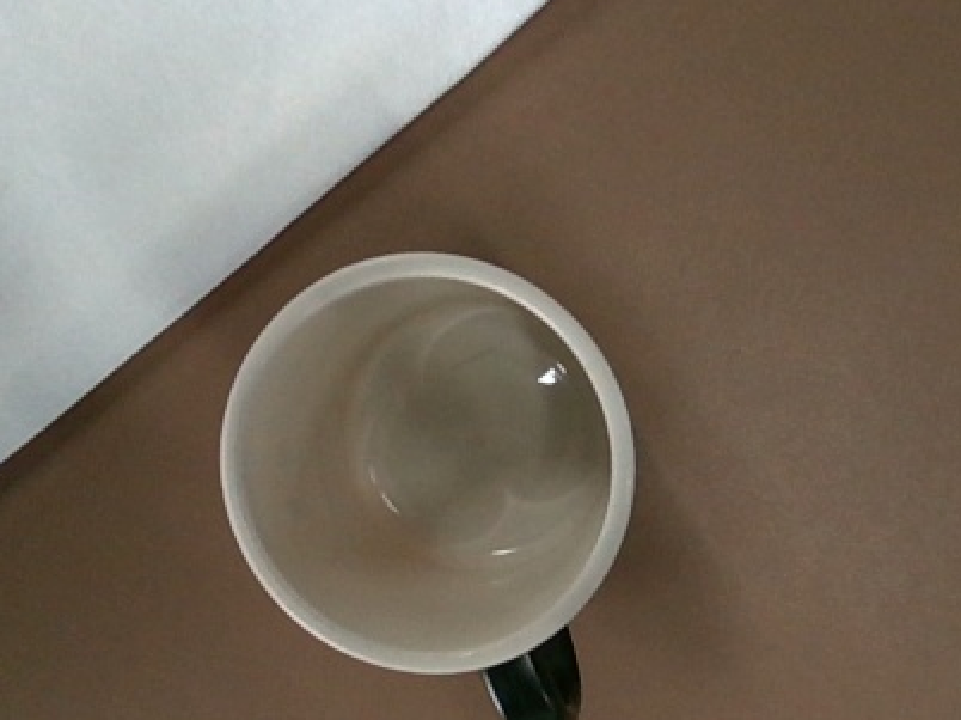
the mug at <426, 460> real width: 9.6 cm
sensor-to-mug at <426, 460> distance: 29.3 cm
